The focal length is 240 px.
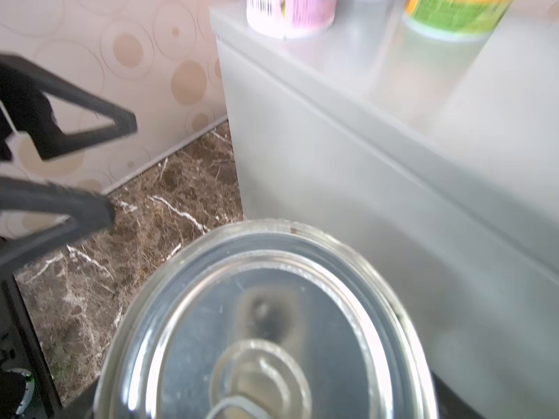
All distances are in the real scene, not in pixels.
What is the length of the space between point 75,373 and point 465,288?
20.14 inches

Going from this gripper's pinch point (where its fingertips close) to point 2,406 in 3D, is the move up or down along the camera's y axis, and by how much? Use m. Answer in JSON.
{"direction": "down", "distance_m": 0.193}

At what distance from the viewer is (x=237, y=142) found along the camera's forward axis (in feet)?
1.046

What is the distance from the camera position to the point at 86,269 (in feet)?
1.419

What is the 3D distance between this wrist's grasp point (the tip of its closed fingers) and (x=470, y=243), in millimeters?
124

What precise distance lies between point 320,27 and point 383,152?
0.112 metres

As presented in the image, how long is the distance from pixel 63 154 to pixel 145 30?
427 millimetres

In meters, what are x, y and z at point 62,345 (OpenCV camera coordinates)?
(-0.356, 0.207, 0.366)

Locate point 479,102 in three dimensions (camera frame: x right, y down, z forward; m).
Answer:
(0.119, -0.060, 0.145)

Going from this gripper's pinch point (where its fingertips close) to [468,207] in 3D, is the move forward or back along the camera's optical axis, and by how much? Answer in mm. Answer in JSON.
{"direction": "forward", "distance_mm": 33}

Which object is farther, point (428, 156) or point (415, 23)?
point (415, 23)

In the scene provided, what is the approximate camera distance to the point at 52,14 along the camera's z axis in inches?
13.94

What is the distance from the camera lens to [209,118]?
708 millimetres

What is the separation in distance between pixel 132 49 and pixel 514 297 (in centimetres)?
64.2

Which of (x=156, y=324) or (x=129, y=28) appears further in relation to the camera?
(x=129, y=28)

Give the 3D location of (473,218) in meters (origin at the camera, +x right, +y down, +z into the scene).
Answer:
(0.101, 0.004, 0.128)

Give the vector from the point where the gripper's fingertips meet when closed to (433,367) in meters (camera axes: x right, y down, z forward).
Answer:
(0.149, 0.089, 0.133)

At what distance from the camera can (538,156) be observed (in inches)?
4.83

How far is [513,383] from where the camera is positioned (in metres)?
0.164

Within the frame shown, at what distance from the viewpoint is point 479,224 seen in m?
0.128

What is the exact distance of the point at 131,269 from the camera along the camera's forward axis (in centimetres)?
43.5

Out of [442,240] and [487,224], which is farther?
[442,240]

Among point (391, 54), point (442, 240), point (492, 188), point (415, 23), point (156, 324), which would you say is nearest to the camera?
point (156, 324)

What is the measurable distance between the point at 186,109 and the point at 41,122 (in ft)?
1.700

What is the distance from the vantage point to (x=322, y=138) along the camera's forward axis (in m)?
0.185

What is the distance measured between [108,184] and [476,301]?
2.356 feet

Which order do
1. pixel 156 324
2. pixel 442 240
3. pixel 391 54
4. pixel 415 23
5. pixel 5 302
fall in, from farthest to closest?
pixel 5 302
pixel 415 23
pixel 391 54
pixel 442 240
pixel 156 324
